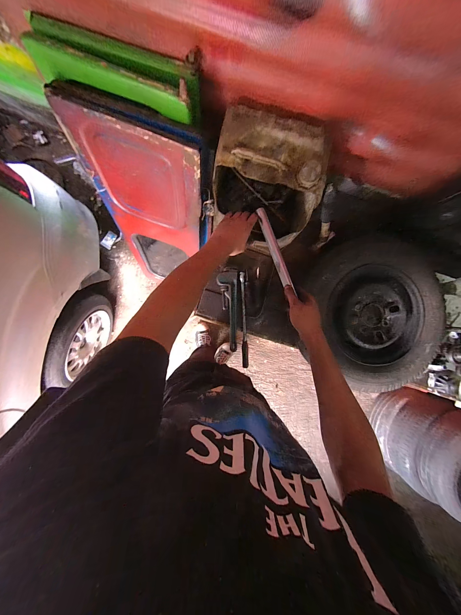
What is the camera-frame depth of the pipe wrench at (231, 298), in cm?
80.6
